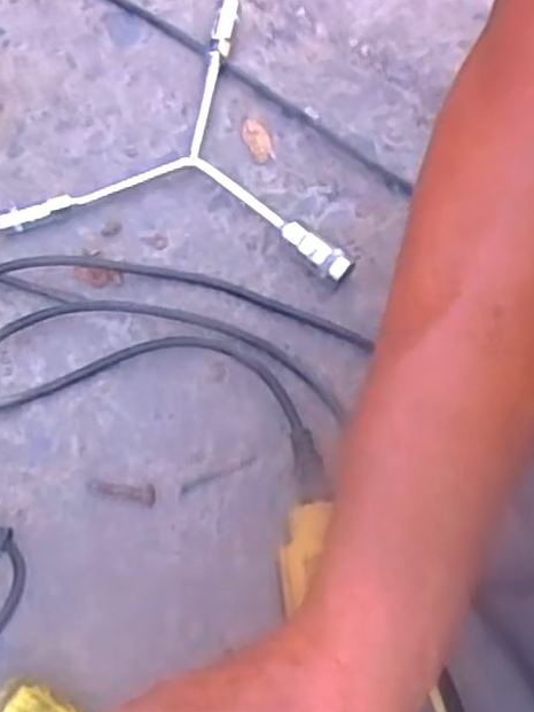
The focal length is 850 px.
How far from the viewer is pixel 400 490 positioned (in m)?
0.27

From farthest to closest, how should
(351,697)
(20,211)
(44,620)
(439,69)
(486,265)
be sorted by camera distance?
(439,69), (20,211), (44,620), (486,265), (351,697)

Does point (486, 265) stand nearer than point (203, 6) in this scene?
Yes

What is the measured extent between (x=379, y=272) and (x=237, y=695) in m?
0.34

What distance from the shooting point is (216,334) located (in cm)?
53.0

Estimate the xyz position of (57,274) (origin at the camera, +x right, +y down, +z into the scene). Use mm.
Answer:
(-137, -54, 546)

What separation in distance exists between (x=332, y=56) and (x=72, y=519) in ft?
1.23

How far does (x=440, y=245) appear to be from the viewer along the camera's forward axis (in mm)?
290

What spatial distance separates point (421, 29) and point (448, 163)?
37.9 centimetres

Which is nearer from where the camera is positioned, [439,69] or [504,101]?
[504,101]

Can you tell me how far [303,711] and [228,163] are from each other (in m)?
0.41

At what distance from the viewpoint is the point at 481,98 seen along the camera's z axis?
29.1 cm

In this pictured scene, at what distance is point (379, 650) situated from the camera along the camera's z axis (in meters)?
0.26

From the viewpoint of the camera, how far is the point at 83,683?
18.82 inches

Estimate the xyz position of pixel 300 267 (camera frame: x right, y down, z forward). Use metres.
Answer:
(0.022, -0.058, 0.550)

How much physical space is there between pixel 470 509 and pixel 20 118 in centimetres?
45.5

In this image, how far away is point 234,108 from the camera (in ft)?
1.96

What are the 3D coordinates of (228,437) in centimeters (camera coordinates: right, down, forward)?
(-2.3, 4.7, 51.3)

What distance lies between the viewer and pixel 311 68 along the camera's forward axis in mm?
614

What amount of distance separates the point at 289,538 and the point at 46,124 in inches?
13.10

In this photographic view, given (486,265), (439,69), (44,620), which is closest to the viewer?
(486,265)

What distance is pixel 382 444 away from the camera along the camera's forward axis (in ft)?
0.91
